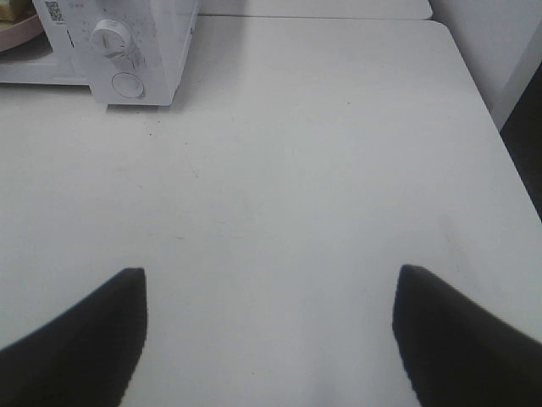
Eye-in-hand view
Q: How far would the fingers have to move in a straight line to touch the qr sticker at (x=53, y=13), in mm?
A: 434 mm
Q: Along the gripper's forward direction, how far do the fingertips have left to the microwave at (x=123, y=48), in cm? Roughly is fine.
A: 37 cm
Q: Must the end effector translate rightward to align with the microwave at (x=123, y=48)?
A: no
